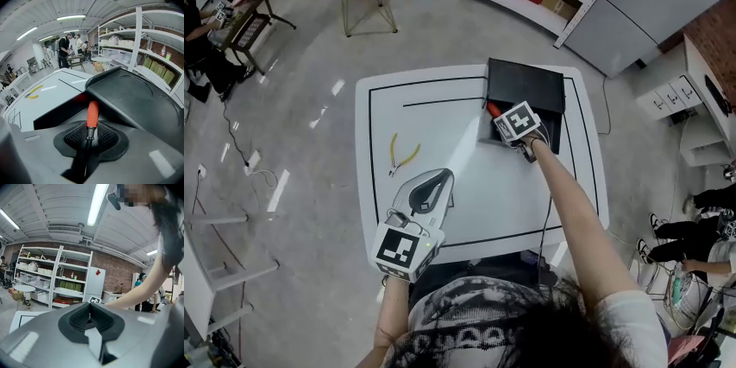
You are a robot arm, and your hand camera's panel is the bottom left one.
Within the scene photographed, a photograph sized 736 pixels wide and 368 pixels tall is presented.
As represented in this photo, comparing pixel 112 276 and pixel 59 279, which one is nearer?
pixel 59 279

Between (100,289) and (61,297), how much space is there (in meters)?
1.457

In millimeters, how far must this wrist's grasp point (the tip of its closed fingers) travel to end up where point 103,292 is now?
2414

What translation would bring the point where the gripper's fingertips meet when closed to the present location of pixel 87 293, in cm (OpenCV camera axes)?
(-14.3, 48.7, 147.8)

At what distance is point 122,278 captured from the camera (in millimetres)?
2623

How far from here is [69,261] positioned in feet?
6.767

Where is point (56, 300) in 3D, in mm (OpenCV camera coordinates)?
(-1107, 782, 1442)

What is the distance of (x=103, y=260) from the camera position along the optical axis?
244.7 cm

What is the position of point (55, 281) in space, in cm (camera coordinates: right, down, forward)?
(-136.1, 21.1, 177.0)

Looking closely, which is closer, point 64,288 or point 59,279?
point 64,288

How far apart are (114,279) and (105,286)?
0.609 meters

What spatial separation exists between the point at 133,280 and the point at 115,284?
3.973ft

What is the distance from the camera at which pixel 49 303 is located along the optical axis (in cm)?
123.5

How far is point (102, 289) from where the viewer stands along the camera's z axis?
237.4cm

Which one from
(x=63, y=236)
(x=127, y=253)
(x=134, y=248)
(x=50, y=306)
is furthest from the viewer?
(x=127, y=253)

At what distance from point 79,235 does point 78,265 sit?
1149 millimetres

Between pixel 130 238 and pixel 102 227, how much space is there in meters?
1.187

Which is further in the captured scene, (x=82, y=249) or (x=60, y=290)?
(x=82, y=249)

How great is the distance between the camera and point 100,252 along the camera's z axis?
243.8 centimetres

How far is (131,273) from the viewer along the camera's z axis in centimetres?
281.5

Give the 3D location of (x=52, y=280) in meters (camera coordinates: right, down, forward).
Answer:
(-1.131, 0.120, 1.319)

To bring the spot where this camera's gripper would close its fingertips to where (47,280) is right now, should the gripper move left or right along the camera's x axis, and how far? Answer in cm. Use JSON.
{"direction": "left", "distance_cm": 128.3}

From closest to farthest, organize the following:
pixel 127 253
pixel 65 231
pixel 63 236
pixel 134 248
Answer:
pixel 65 231
pixel 63 236
pixel 134 248
pixel 127 253

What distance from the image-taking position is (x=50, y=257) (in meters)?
1.906

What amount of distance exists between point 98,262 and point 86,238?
1.138m

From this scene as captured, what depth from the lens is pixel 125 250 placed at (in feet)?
8.043

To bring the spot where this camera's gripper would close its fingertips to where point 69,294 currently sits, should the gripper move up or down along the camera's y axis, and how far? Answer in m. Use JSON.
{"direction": "down", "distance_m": 0.486}
